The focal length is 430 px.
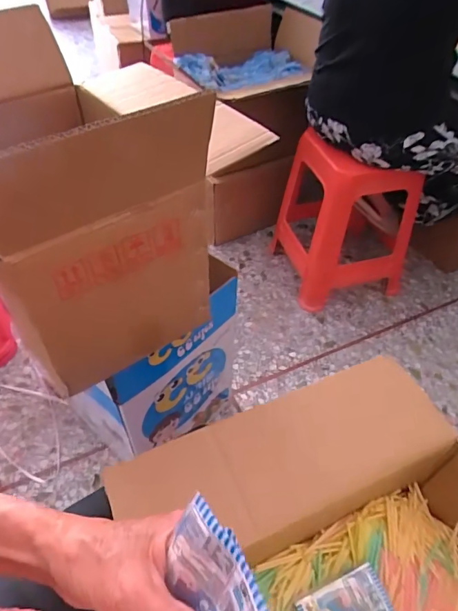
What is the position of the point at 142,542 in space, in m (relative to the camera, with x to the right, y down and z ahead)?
(-0.051, 0.139, 0.252)

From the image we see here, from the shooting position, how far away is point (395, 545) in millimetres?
560

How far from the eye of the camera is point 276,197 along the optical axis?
5.607 feet

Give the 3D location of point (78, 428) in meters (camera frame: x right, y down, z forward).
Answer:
(-0.399, 0.327, 1.146)

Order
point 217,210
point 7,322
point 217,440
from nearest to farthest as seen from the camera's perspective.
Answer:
point 217,440, point 7,322, point 217,210

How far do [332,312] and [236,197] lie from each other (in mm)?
553

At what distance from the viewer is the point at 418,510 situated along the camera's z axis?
58.2 cm

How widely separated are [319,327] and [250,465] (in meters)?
0.945

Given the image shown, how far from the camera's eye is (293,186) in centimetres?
148.3

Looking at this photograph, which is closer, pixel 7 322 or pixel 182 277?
pixel 182 277

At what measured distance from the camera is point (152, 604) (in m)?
0.226

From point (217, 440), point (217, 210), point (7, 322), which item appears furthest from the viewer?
point (217, 210)

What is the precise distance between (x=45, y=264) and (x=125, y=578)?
13.16 inches

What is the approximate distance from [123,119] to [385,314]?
121.9 centimetres

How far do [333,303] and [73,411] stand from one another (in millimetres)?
894

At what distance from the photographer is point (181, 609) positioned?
0.752 ft

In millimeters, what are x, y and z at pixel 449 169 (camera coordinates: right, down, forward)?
(571, -353, 1116)

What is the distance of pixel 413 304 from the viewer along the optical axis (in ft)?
4.795

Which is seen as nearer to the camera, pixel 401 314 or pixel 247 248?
pixel 401 314

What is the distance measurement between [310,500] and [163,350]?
36.2 centimetres

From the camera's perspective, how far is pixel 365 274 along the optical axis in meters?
1.420

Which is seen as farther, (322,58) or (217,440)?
(322,58)

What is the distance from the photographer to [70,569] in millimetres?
247
